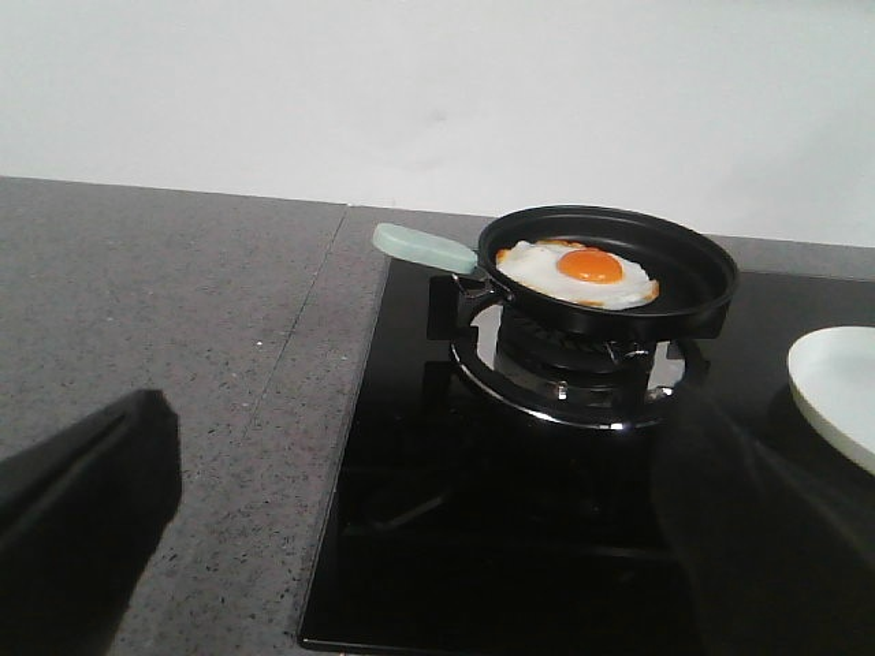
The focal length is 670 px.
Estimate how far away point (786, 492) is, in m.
0.075
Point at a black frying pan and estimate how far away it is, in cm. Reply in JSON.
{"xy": [691, 280], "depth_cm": 46.3}
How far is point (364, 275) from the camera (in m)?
0.586
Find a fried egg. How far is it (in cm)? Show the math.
Pixel: (581, 274)
Endpoints: (498, 253), (657, 293)
Span in pixels = sqrt((657 - 498)^2 + (293 - 253)^2) = 164 px
Real span: about 10.8 cm
Depth = focal length * real span / span in pixels = 670 * 10.8 / 164 = 44.1 cm
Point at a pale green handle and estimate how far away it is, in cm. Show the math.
Pixel: (425, 246)
Endpoints: (372, 235), (477, 262)
Span in pixels = sqrt((477 - 372)^2 + (262 - 235)^2) = 108 px
Real span: about 6.4 cm
Depth = focal length * real span / span in pixels = 670 * 6.4 / 108 = 39.7 cm
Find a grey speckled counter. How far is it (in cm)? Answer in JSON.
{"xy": [166, 315], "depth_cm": 50.2}
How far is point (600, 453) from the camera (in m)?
0.396
